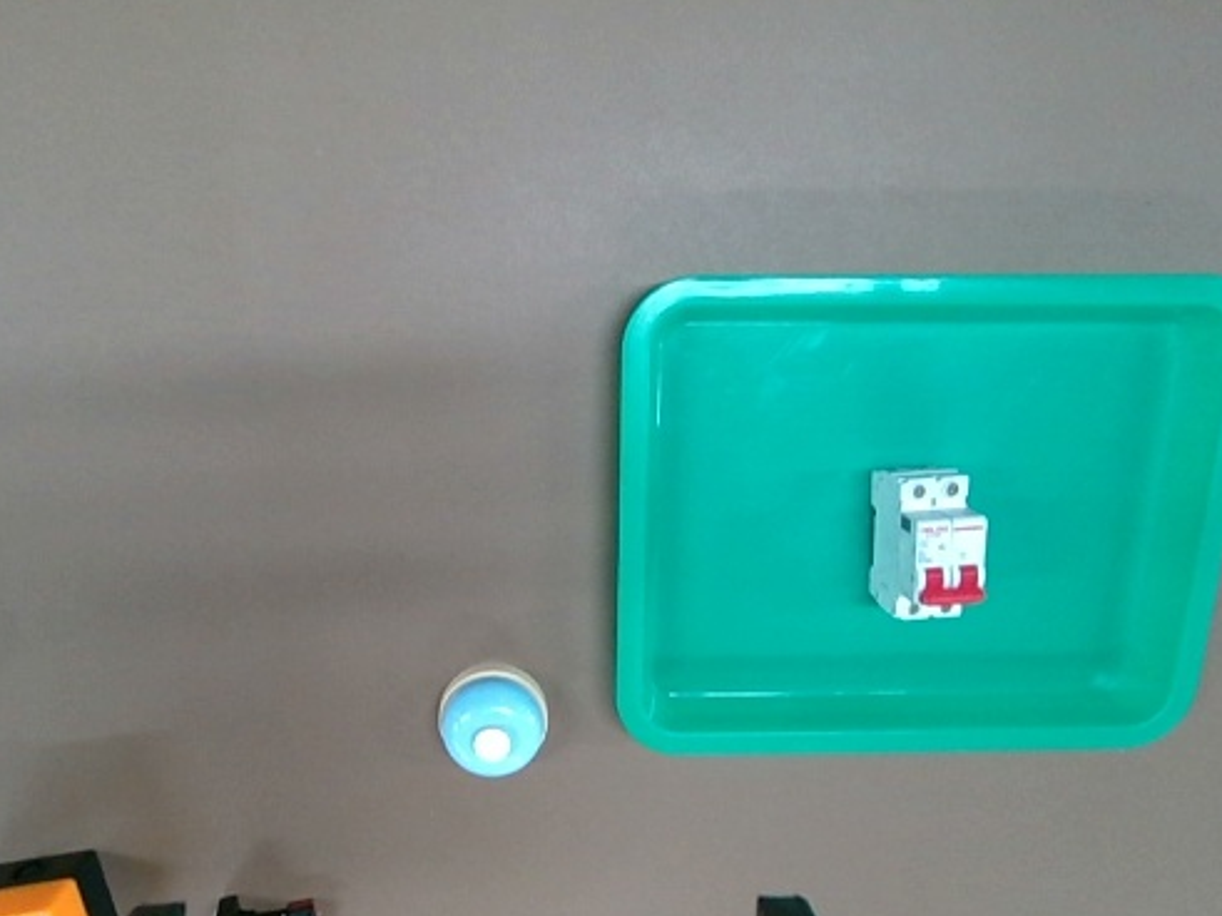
What is the distance between the camera and the circuit breaker at (x=924, y=541)?
Approximately 479 mm.

From this photo, how wide is the blue dome button at (x=494, y=718)?
Approximately 62 mm.

how far apart the circuit breaker at (x=924, y=541) and the green tray at (x=678, y=688)
Approximately 164 mm.

